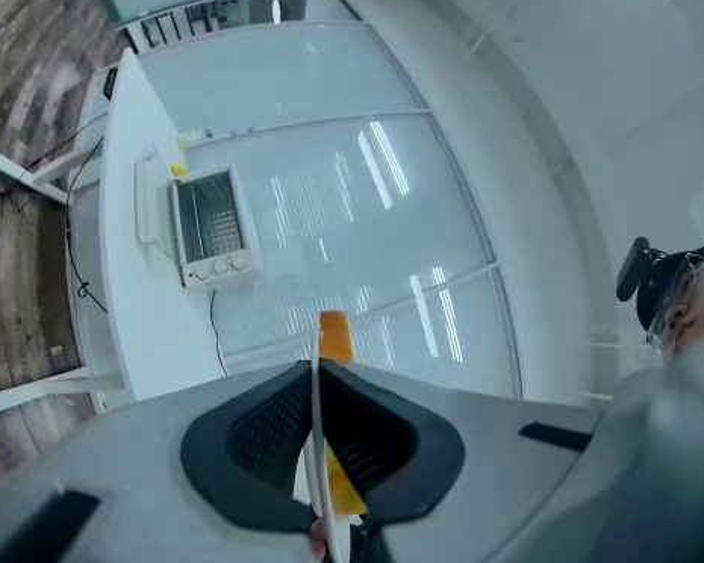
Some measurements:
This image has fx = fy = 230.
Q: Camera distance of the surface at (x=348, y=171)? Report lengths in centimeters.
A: 110.4
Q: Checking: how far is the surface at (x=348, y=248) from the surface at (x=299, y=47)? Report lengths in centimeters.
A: 146.6
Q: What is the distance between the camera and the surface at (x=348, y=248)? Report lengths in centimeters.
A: 108.5
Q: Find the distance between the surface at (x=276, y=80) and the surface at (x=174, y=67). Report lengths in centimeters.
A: 73.5
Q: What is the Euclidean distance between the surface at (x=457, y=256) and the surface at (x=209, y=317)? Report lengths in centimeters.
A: 129.4
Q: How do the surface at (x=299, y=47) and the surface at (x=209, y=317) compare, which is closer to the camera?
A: surface at (x=209, y=317)
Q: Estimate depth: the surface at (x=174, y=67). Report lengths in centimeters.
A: 79.1
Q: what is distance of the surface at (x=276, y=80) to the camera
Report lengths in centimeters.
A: 100.0
